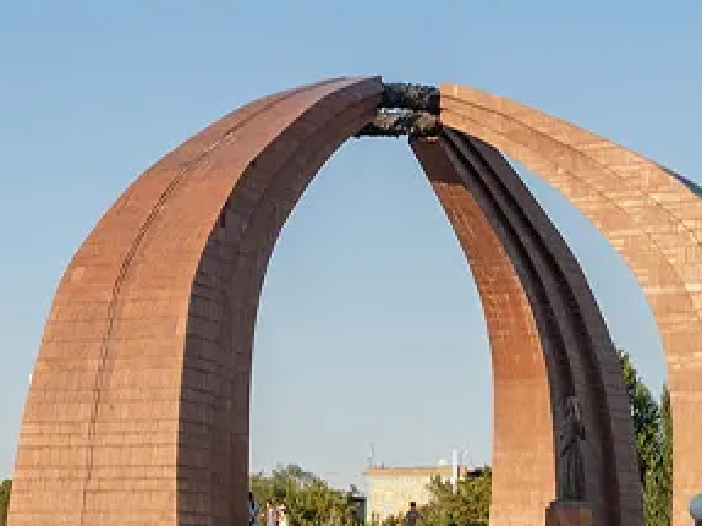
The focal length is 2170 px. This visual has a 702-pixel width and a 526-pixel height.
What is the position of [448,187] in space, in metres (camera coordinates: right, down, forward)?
(1.67, -1.28, 36.77)

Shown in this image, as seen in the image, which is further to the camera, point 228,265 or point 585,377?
point 585,377

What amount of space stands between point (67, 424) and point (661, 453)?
28635mm

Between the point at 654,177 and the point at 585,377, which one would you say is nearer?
the point at 654,177

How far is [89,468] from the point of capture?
101 feet

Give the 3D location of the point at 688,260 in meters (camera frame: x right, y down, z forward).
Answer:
(5.15, -0.04, 32.83)

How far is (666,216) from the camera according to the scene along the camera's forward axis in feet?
108

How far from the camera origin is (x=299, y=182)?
108 feet

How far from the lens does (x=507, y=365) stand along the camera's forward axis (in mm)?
38365

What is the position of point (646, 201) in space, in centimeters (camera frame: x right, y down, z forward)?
(453, -94, 3299)

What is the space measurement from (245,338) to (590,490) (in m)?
9.05

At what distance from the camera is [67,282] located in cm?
3197

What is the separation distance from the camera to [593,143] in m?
33.1

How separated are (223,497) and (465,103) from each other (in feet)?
24.2

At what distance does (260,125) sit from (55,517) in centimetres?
647

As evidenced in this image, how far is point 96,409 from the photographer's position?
30851 mm

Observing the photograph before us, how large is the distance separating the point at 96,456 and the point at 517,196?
9987mm

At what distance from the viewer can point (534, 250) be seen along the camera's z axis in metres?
38.0

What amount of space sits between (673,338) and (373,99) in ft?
19.6

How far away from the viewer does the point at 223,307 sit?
31505mm
